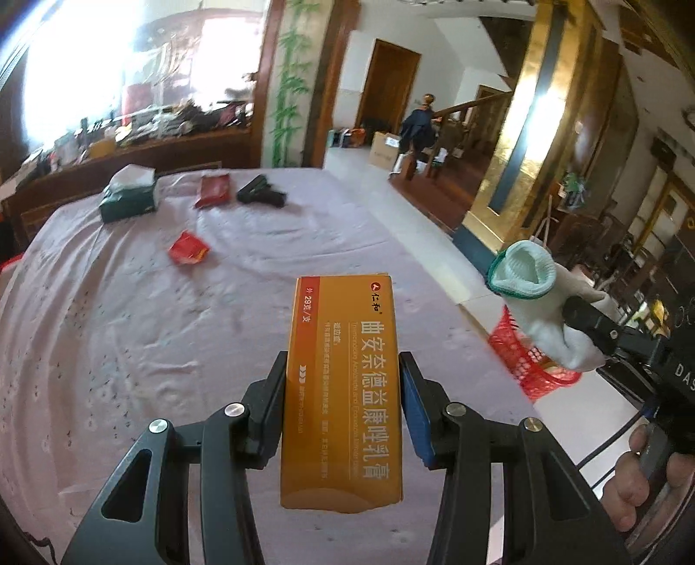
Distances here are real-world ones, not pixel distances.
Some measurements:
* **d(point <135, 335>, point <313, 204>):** 45.1 cm
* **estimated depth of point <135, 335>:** 26.2 cm
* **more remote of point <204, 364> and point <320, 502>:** point <204, 364>
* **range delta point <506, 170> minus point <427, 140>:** -103.0 cm
